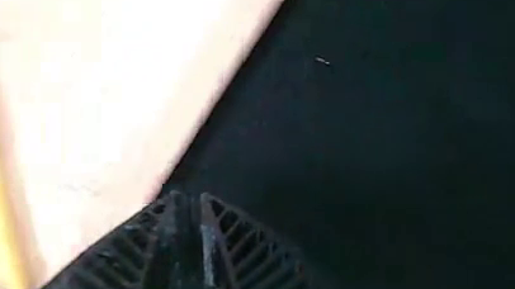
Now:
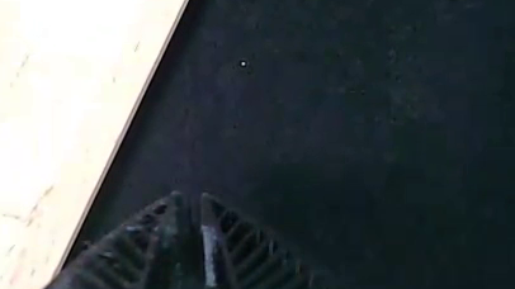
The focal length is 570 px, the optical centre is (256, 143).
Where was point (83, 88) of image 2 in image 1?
[169, 67]
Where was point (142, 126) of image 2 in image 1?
[223, 111]
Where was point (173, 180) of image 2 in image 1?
[248, 168]
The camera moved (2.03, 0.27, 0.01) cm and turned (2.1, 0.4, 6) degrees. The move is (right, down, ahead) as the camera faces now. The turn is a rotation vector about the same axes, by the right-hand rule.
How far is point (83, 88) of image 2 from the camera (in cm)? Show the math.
Match in image 1: (169, 67)
Lens distortion: small
With the camera's turn undone = (169, 67) rotated by (-2.1, -0.4, -6) degrees = (159, 98)
Shift in x = 159 − 83 = 76 px
Pixels from centre = 159 − 256 = -97 px
Depth = (focal length × move right − pixels from centre × move ahead) ÷ shift = (570 × 2.03 − (-97) × 0.01) ÷ 76 = (1157.1 − (-0.97)) ÷ 76 = 1158.07 ÷ 76 = 15.2 cm
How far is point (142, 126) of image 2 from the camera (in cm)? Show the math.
Match in image 1: (223, 111)
Lens distortion: small
With the camera's turn undone = (223, 111) rotated by (-2.1, -0.4, -6) degrees = (217, 136)
Shift in x = 217 − 142 = 75 px
Pixels from centre = 217 − 256 = -39 px
Depth = (focal length × move right − pixels from centre × move ahead) ÷ shift = (570 × 2.03 − (-39) × 0.01) ÷ 75 = (1157.1 − (-0.39)) ÷ 75 = 1157.49 ÷ 75 = 15.4 cm
